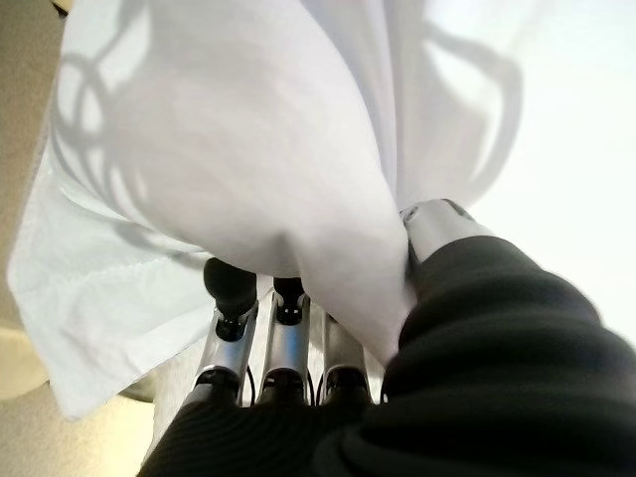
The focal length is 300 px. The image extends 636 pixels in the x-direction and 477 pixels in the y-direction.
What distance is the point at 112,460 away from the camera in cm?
35.8

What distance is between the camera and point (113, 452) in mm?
359

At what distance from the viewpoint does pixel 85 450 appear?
0.359 metres

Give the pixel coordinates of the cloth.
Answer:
(299,198)

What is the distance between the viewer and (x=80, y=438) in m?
0.360
